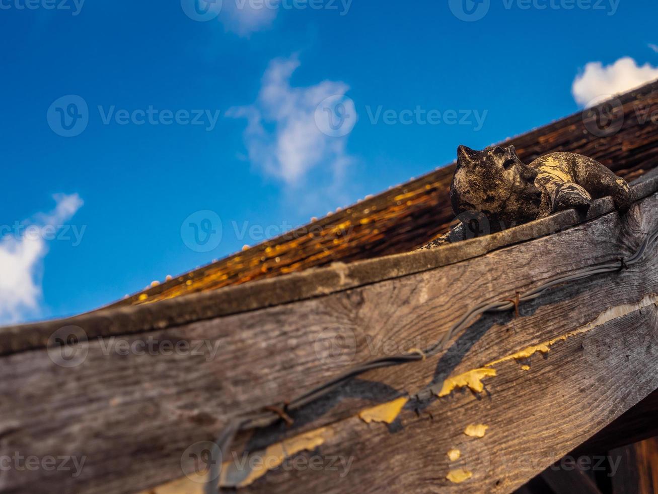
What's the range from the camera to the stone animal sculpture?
103.3 cm
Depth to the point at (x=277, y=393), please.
65.2 cm
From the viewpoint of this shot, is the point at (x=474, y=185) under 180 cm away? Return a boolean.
true
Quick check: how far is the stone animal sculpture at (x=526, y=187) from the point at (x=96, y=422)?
70.0 cm
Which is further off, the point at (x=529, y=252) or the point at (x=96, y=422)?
the point at (x=529, y=252)
